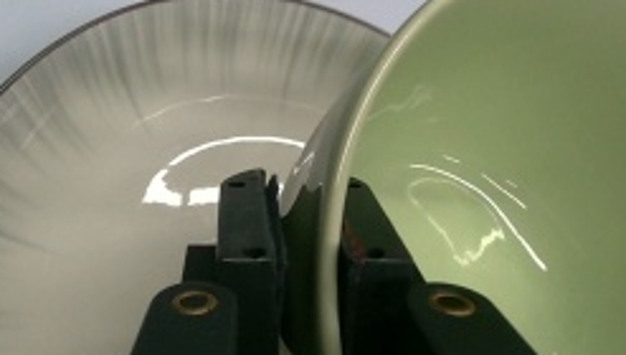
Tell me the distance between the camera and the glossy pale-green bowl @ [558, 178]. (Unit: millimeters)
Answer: About 161 millimeters.
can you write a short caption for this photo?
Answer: a robot gripper pinches the rim of a green bowl above a pale dish.
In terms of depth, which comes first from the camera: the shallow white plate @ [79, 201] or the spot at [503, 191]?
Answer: The shallow white plate @ [79, 201], I think.
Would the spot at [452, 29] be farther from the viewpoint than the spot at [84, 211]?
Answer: no
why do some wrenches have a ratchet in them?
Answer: a ratchet lets you keep turning a bolt without lifting the wrench off and repositioning it each time.
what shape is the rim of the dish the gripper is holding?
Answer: its rim is curved, like part of a circle.
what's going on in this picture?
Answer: a black two-fingered gripper is holding a shiny green bowl by its edge, with a pale grayish dish with a dark rim sitting behind it.
